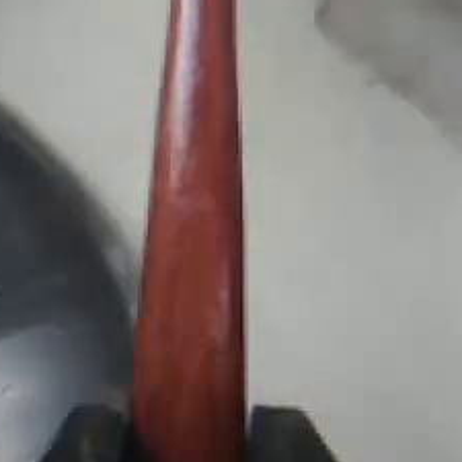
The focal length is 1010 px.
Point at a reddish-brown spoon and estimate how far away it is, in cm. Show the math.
Pixel: (187, 407)
Edges: (151, 208), (242, 211)
Size in the image = √((242 − 151)² + (211 − 208)²) = 91 px
Real size ≈ 1.0 cm
Distance = focal length × real size / size in the image = 1010 × 1.0 / 91 = 11.1 cm
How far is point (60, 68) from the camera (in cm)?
22.2
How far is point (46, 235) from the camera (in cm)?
21.7
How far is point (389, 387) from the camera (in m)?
0.25
